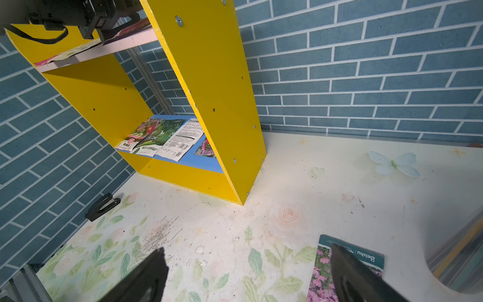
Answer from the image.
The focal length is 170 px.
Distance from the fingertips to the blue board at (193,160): 0.378 m.
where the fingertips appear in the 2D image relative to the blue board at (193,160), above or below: Below.
